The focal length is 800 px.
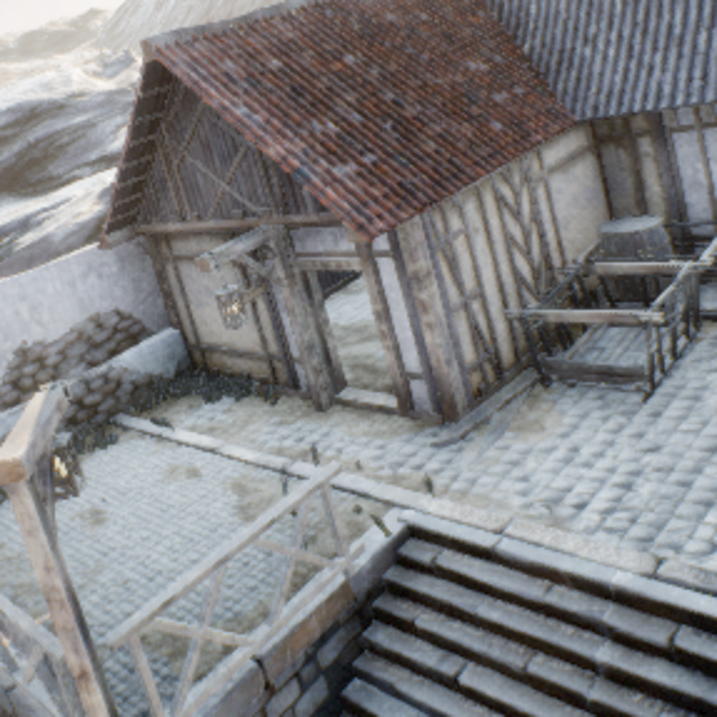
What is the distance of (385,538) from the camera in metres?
9.50

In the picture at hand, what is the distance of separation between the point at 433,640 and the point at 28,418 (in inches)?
187

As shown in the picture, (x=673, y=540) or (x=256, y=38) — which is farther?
(x=256, y=38)

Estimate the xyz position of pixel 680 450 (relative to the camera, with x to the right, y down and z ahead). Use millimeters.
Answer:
(3348, 875, 9988)

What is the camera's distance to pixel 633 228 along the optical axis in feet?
43.7

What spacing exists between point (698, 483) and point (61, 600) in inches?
254

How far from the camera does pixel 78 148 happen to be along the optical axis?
2512cm

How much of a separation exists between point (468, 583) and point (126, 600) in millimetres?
3702

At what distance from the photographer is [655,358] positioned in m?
11.7

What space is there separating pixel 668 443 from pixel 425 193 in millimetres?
3869

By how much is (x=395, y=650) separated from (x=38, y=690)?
3.59m

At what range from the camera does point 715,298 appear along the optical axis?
13.1 meters

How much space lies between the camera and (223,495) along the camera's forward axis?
1096cm

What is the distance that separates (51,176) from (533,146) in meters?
17.5

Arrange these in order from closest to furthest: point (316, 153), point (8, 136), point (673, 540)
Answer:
point (673, 540) → point (316, 153) → point (8, 136)

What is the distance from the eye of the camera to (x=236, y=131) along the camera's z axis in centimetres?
1106

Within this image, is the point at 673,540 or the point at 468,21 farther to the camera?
the point at 468,21

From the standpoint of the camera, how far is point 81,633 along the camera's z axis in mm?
6557

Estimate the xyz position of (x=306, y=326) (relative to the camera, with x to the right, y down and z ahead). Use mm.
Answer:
(-827, -520, 12159)

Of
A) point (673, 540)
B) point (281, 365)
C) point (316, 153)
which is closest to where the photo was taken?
point (673, 540)

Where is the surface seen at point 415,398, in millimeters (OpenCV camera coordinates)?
(694, 471, 11713)

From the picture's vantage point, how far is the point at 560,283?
40.7 feet

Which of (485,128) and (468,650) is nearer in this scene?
(468,650)
